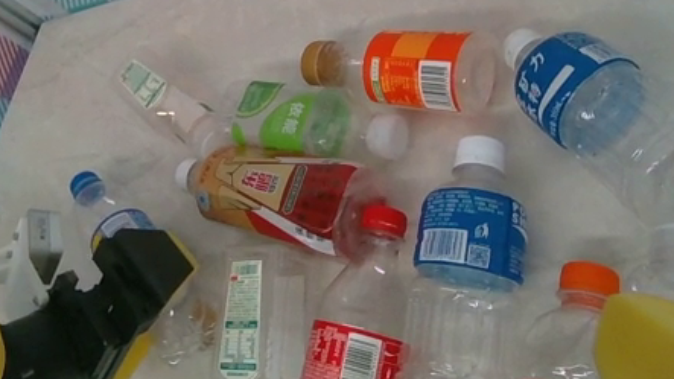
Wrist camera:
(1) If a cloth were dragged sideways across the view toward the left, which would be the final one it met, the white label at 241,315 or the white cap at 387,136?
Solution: the white label
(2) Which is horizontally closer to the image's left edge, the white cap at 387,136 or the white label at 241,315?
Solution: the white label
